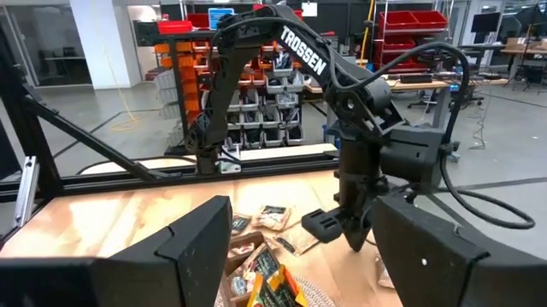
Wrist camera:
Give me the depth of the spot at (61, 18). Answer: 473.0 centimeters
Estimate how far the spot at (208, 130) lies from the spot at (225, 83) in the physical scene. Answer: 12.9 centimeters
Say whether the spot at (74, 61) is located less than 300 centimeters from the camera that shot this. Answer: No
